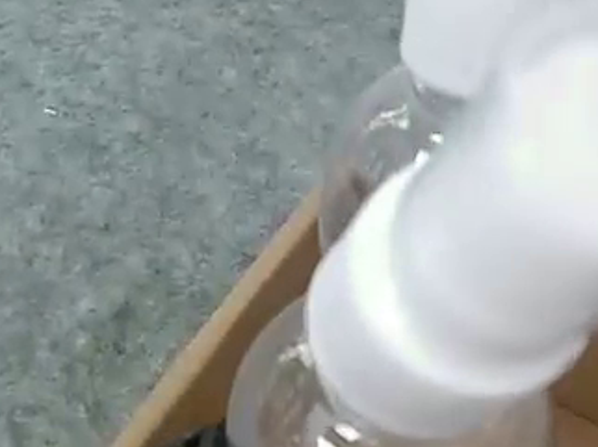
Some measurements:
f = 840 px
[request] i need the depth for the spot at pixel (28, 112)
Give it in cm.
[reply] 26.3 cm
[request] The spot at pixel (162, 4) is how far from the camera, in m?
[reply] 0.294 m
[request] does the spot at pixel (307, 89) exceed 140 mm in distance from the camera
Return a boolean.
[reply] True
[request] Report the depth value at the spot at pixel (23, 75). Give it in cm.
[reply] 27.3 cm
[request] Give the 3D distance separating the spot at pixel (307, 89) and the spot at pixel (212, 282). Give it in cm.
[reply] 7.7 cm
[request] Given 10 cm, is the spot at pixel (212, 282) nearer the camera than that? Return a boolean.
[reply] False
